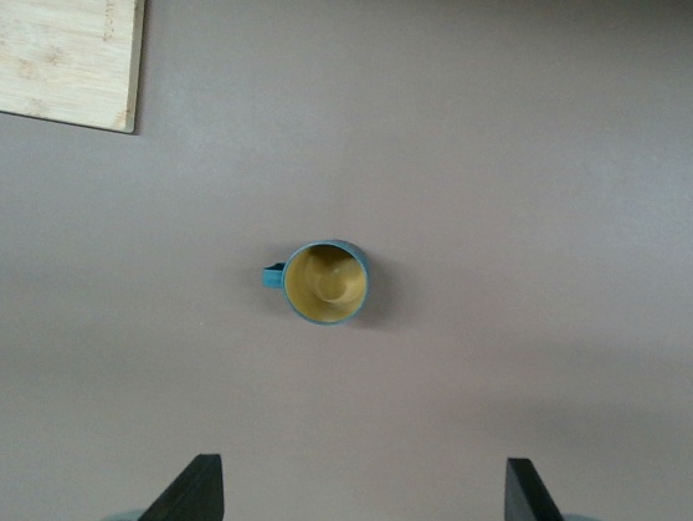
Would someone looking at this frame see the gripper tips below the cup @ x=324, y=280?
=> yes
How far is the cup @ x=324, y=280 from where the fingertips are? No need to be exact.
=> 16 inches
